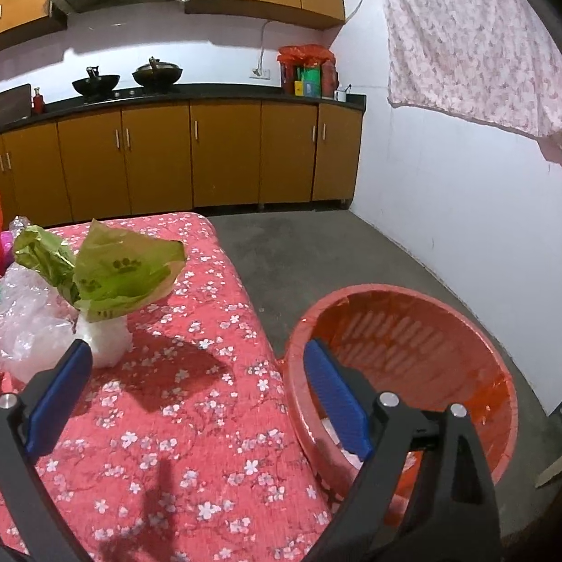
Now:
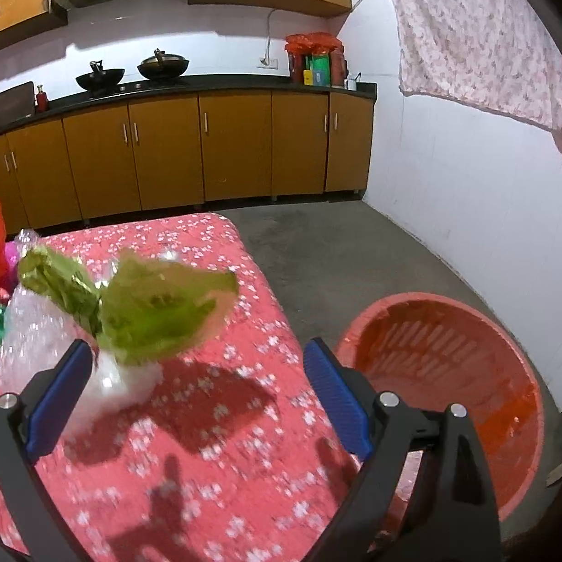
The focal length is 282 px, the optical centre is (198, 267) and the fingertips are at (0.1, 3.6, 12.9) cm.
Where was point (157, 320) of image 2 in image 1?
[119, 282]
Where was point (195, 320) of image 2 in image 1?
[151, 283]
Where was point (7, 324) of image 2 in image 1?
[0, 296]
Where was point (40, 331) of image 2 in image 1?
[28, 301]
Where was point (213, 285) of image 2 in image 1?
[168, 255]
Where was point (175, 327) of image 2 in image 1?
[133, 288]
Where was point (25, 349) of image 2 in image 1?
[15, 315]
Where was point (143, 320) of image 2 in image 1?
[107, 281]
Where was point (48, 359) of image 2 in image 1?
[33, 323]
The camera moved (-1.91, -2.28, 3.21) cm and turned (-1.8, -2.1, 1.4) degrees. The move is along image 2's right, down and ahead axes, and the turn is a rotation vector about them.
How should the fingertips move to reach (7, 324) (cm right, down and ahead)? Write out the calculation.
Same point in image 1: (0, 296)
Lens distortion: too large to triangulate
Depth ≈ 19.4 cm
Right of the camera ≈ -16.2 cm
Down from the camera ≈ 4.8 cm
From the fingertips = (right, down, depth) − fingertips = (-16.2, 4.8, 19.4) − (0.1, 3.6, 12.9) = (-16.3, 1.2, 6.5) cm
Between the fingers? no
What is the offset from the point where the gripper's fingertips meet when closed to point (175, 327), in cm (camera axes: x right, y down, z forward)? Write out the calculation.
Same point in image 1: (133, 288)
Lens distortion: small
Corrected for the turn = (133, 288) rotated by (1.8, 2.1, -1.4) degrees = (144, 280)
Disparity in y = 280 − 327 = -47 px
Pixels from centre = 280 − 267 = 13 px
Depth = (focal length × move down − pixels from centre × move ahead) ÷ disparity = (282 × (-2.28) − 13 × 3.21) ÷ (-47) = (-642.96 − 41.73) ÷ (-47) = -684.69 ÷ (-47) = 14.6 cm
Right of the camera = (x − centre x) × depth ÷ focal length = (175 − 198) × 14.6 ÷ 282 = -1.2 cm
Down from the camera = (y − centre y) × depth ÷ focal length = (327 − 267) × 14.6 ÷ 282 = 3.1 cm
From the fingertips = (right, down, depth) − fingertips = (-1.2, 3.1, 14.6) − (0.1, 3.6, 12.9) = (-1.3, -0.5, 1.7) cm
Between the fingers? no
